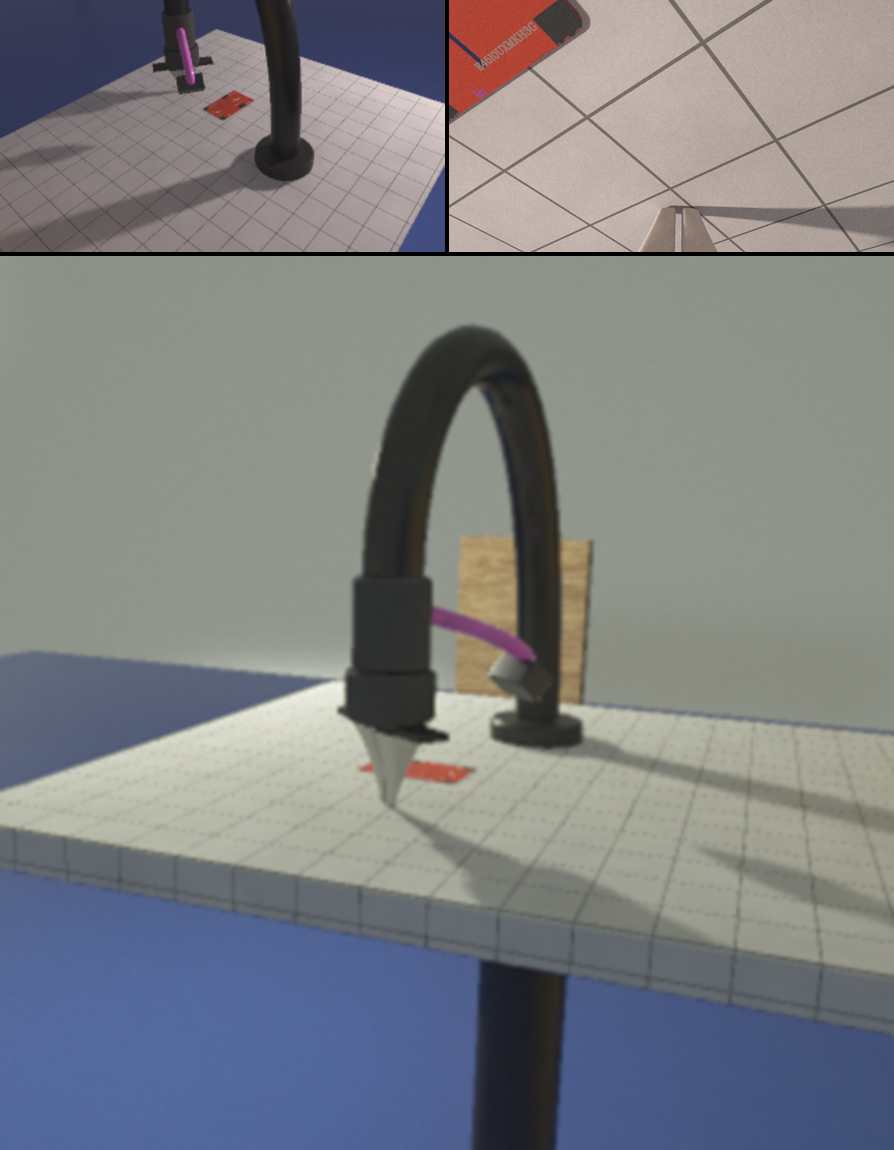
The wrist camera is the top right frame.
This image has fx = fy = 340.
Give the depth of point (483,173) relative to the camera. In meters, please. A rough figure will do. 0.11 m
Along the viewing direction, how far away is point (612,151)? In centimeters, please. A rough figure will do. 11 cm
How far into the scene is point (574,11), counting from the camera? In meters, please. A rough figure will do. 0.08 m
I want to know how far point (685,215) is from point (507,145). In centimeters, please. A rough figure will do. 6 cm
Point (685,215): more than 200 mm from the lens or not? No
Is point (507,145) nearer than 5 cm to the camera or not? No
